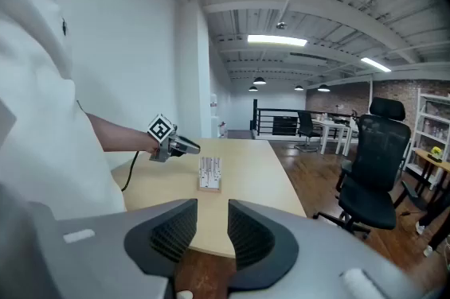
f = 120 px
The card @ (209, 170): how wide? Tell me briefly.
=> The card @ (209, 170) is approximately 8.8 cm in width.
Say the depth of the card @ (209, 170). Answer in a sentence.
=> The picture puts the card @ (209, 170) at a depth of 48.3 cm.
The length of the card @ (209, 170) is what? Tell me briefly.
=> The length of the card @ (209, 170) is about 14.1 cm.
